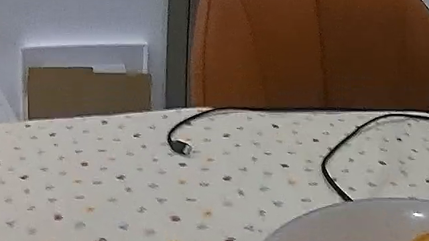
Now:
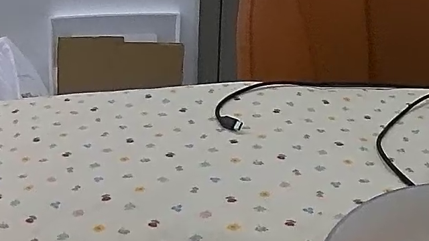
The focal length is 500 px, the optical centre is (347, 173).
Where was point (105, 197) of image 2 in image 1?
[58, 216]
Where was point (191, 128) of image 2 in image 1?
[143, 152]
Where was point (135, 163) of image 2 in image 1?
[88, 184]
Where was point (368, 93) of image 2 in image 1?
[317, 117]
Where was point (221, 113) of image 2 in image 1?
[173, 138]
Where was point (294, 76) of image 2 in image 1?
[246, 102]
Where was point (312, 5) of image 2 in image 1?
[265, 32]
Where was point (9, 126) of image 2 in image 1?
out of view
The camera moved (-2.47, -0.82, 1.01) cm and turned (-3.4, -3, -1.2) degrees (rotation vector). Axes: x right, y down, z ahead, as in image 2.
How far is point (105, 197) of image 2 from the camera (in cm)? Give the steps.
In image 1: (58, 216)
Lens distortion: too large to triangulate
Depth ≈ 31.4 cm
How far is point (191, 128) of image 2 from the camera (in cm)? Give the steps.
In image 1: (143, 152)
Lens distortion: too large to triangulate
Depth ≈ 41.7 cm
